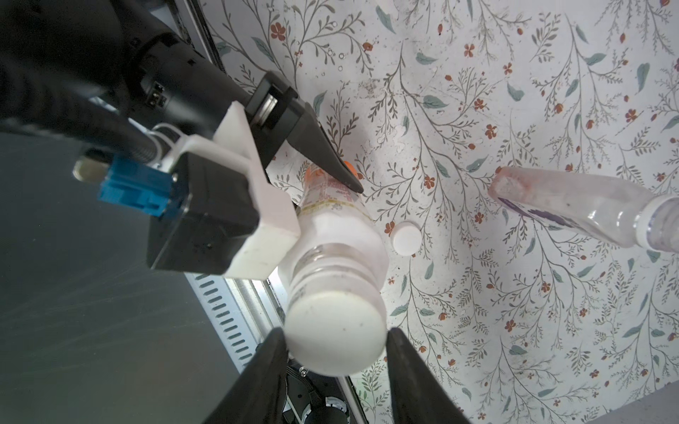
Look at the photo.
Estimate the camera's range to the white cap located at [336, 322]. Its depth is about 3.3 in.
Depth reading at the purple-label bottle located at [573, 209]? Maybe 8.2 in.
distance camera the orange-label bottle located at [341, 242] It's 4.3 in away.
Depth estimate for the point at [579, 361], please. I'd say 15.7 in.
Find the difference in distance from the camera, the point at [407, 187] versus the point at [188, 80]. Roughly 6.6 in farther from the camera.
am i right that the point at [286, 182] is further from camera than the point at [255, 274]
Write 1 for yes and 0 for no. 1
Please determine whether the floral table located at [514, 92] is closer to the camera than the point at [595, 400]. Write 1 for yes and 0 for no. 1
